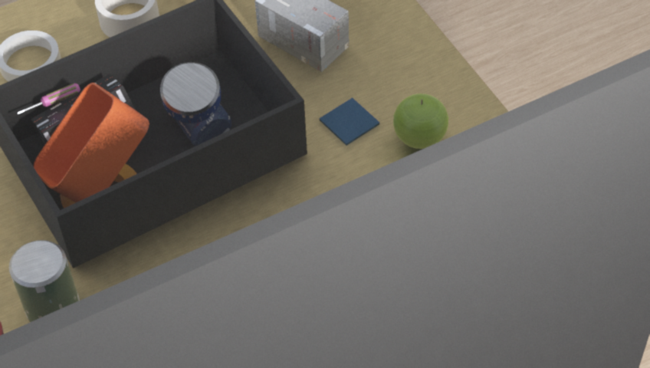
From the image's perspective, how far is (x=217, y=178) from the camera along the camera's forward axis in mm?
1864

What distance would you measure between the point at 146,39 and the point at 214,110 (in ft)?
0.561

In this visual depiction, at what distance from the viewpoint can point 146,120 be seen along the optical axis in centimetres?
181.2

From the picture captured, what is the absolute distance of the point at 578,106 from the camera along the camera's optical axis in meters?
1.335

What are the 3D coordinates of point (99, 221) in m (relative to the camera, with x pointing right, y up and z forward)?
(-0.307, -0.051, 1.787)

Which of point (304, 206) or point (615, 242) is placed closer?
point (304, 206)

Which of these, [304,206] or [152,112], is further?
[152,112]

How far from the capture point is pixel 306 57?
204.2 centimetres

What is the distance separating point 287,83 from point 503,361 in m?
0.497

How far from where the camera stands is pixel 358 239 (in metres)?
1.311

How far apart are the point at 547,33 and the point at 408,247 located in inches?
82.03

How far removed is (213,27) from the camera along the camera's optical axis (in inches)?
79.81

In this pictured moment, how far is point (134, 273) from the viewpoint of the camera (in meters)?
1.820

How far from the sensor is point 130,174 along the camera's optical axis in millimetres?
1893

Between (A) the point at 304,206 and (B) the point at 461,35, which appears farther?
(B) the point at 461,35

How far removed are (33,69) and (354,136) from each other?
1.676ft

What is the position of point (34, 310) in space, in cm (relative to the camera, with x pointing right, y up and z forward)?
(-38.2, -16.7, 173.0)
